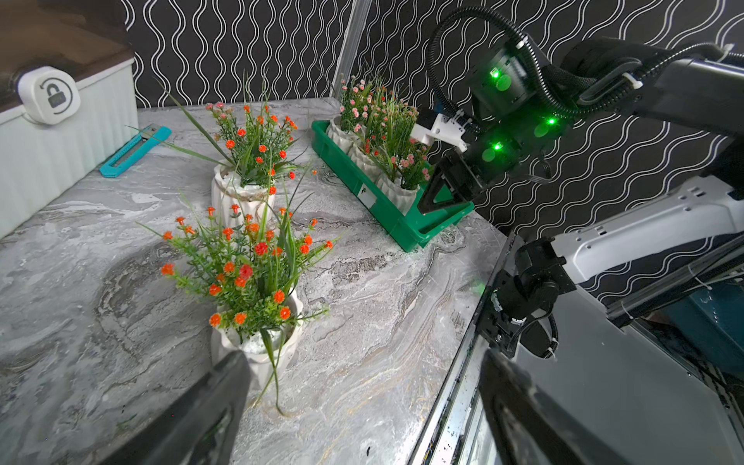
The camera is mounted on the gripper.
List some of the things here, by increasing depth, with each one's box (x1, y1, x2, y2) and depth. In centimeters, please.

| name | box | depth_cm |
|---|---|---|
| orange flower potted plant | [145, 207, 334, 408] | 18.0 |
| orange flower potted plant | [165, 96, 298, 227] | 35.3 |
| teal utility knife | [99, 124, 172, 177] | 45.4 |
| green plastic tray | [312, 121, 474, 252] | 50.3 |
| pink flower potted plant | [376, 144, 430, 215] | 53.0 |
| pink flower potted plant | [326, 76, 373, 153] | 61.4 |

